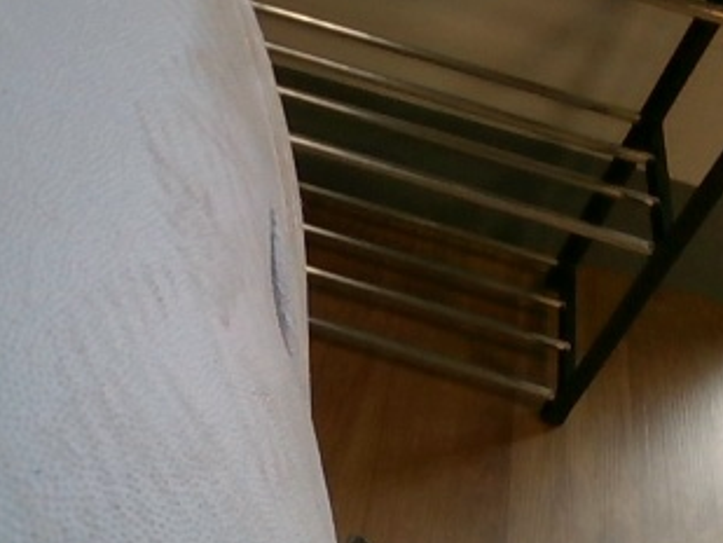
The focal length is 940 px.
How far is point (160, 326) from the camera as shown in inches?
2.69

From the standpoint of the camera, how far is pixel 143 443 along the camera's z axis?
0.208ft

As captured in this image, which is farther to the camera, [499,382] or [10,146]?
[499,382]

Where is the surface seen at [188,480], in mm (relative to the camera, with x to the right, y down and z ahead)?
(-12, 15, 65)

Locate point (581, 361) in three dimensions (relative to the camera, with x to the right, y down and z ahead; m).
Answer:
(0.181, 0.077, 0.805)

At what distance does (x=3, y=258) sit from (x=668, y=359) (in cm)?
85.0

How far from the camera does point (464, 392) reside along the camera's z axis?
767 mm

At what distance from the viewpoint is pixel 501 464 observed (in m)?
0.726

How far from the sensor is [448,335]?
31.67 inches

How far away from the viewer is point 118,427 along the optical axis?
0.205 feet

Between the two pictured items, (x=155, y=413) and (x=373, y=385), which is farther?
(x=373, y=385)

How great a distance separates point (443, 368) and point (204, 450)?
710mm

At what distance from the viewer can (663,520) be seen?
727 mm

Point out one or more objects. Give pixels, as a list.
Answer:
- shoe rack (653, 209)

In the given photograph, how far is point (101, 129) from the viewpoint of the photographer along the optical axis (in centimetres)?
7.5

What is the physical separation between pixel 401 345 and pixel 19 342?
28.12 inches
